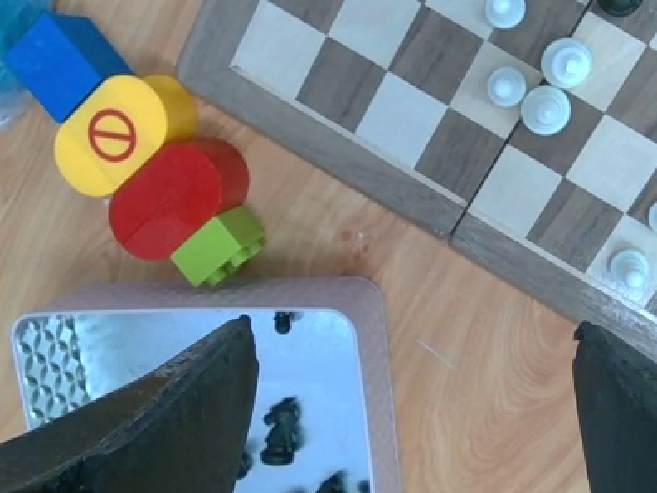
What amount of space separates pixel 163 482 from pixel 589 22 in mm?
248

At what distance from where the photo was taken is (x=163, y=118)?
0.331 meters

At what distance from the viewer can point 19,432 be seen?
1.432 feet

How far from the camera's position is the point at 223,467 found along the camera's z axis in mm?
126

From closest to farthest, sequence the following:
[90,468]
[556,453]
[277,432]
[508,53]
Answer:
[90,468]
[508,53]
[556,453]
[277,432]

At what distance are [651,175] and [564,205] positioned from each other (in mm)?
37

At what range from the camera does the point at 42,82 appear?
34.3 centimetres

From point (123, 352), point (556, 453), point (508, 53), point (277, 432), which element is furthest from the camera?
point (123, 352)

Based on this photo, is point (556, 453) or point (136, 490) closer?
point (136, 490)

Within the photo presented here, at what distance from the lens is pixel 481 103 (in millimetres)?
294

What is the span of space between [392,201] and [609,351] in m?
0.200

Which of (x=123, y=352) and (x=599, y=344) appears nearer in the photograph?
(x=599, y=344)

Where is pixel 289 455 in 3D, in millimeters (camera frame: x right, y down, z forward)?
(-19, 107, 373)

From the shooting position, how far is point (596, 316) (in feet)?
0.986

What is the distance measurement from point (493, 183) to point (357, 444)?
16.0cm

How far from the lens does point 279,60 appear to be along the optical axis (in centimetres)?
31.6

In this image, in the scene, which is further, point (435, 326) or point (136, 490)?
point (435, 326)

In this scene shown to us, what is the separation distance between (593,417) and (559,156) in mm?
183

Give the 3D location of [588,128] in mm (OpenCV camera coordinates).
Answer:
(107, -48, 284)

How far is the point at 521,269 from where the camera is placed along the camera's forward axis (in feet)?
1.000

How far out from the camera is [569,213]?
0.963 feet

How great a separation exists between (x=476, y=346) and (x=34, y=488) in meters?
0.295

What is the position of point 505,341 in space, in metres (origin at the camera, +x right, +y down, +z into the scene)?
(0.086, 0.046, 0.341)
